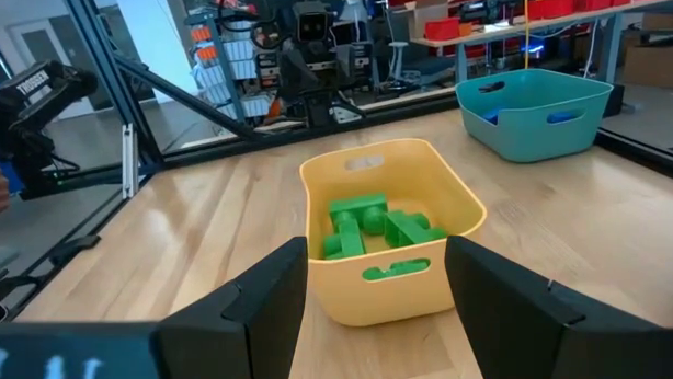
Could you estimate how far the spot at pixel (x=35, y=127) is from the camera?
I'd estimate 26.7 inches.
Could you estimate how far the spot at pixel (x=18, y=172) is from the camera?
I'd estimate 27.5 inches.
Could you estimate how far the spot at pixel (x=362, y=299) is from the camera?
I'd estimate 9.5 inches.
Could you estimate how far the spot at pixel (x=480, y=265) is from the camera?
I'd estimate 3.2 inches.
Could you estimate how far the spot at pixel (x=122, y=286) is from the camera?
I'd estimate 15.0 inches.
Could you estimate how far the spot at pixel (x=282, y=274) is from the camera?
I'd estimate 3.1 inches.
